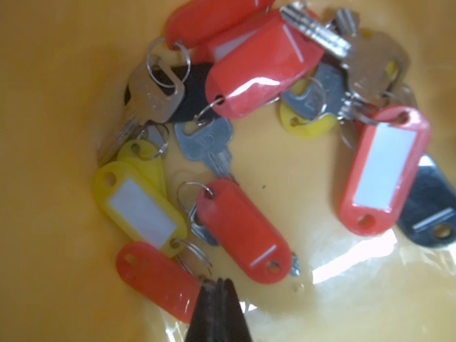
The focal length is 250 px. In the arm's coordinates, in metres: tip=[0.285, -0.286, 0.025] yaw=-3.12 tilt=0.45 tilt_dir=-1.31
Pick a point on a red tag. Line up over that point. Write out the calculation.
Red tag: pixel (236, 222)
Spot straight below the gripper: (220, 267)
Error right in the image ≈ 0.007 m
Error up in the image ≈ 0.022 m
Image right, in the arm's axes = (cos(yaw), sin(yaw)) = (cos(-3.12), sin(-3.12)) = (-1.000, -0.022)
Image up, in the arm's axes = (-sin(yaw), cos(yaw)) = (0.022, -1.000)
Move = error right · image right + error up · image up = 0.007 · (-1.000, -0.022) + 0.022 · (0.022, -1.000) = (-0.007, -0.022) m
New position = tip + move = (0.285, -0.286) + (-0.007, -0.022) = (0.278, -0.308) m
Length of the move = √((-0.007)² + (-0.022)²) = 0.023 m
Already lined up (within 0.02 m)? 0.023 ≥ 0.02, so no
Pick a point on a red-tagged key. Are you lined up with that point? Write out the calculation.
Red-tagged key: pixel (394, 143)
Spot straight below the gripper: (220, 267)
Error right in the image ≈ 0.065 m
Error up in the image ≈ 0.053 m
Image right, in the arm's axes = (cos(yaw), sin(yaw)) = (cos(-3.12), sin(-3.12)) = (-1.000, -0.022)
Image up, in the arm's axes = (-sin(yaw), cos(yaw)) = (0.022, -1.000)
Move = error right · image right + error up · image up = 0.065 · (-1.000, -0.022) + 0.053 · (0.022, -1.000) = (-0.064, -0.054) m
New position = tip + move = (0.285, -0.286) + (-0.064, -0.054) = (0.221, -0.340) m
Length of the move = √((-0.064)² + (-0.054)²) = 0.084 m
Lined up (within 0.02 m)? 0.084 ≥ 0.02, so no
